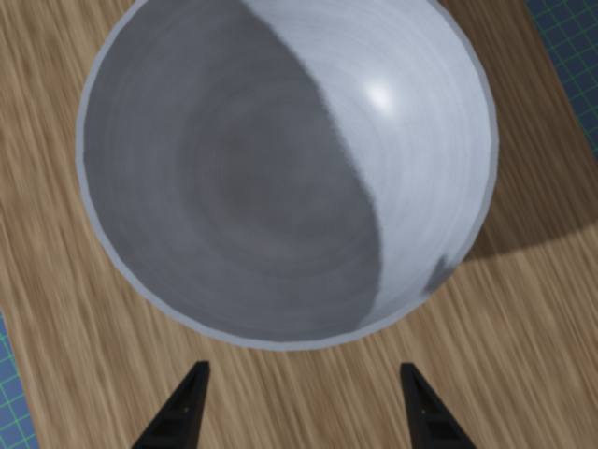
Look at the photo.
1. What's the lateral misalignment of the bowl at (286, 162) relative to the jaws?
left by 0.010 metres
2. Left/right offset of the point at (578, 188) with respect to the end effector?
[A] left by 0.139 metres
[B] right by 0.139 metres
B
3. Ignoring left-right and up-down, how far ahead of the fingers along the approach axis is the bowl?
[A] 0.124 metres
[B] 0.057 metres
A
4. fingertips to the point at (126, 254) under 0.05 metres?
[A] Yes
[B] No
B
